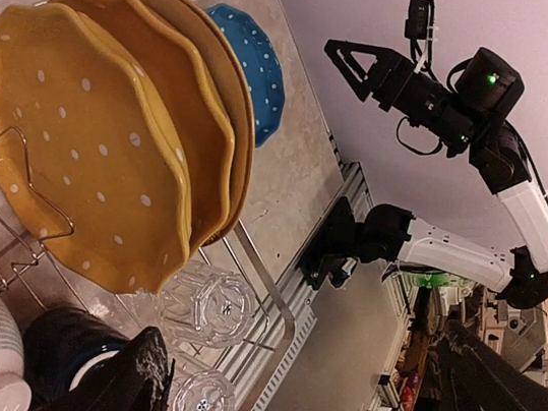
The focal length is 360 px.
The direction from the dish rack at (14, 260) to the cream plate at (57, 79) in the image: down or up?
up
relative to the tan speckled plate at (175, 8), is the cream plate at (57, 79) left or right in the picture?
left
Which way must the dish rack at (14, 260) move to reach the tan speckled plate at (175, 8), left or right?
right
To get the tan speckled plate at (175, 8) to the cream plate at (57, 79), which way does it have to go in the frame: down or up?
down
